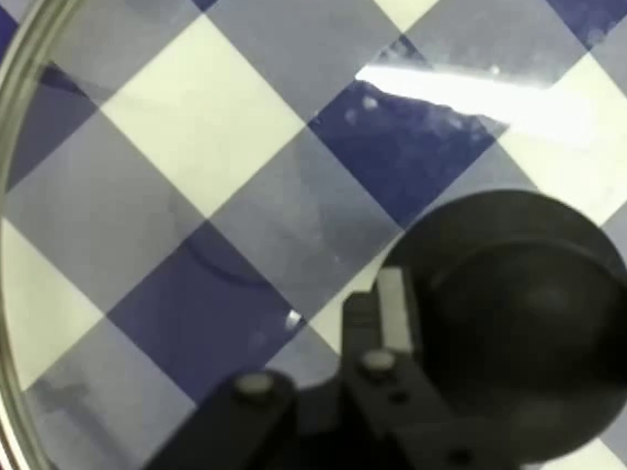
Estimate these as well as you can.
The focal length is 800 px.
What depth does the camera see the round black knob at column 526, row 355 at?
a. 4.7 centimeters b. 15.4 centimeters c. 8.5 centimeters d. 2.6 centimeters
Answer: b
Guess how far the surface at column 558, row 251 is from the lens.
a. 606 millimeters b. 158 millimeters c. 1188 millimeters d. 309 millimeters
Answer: b
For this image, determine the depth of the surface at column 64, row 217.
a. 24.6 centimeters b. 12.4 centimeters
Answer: a
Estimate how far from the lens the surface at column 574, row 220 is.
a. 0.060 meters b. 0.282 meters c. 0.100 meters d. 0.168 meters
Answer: d
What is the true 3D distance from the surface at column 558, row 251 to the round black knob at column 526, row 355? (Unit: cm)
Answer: 2.2 centimeters.
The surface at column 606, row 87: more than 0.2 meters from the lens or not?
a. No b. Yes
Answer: b
